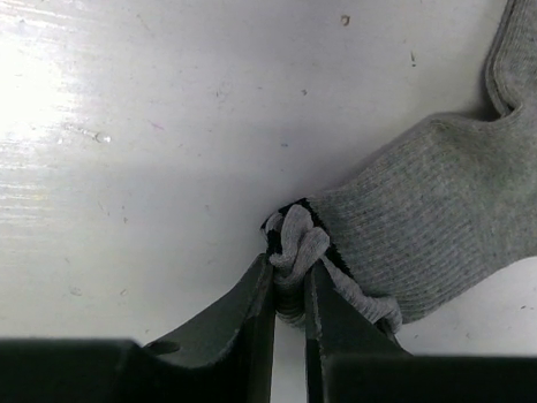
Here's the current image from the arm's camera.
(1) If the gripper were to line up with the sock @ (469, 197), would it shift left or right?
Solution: right
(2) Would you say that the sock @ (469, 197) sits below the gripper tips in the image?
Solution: no
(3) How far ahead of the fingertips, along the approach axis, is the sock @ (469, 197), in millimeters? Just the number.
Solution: 27
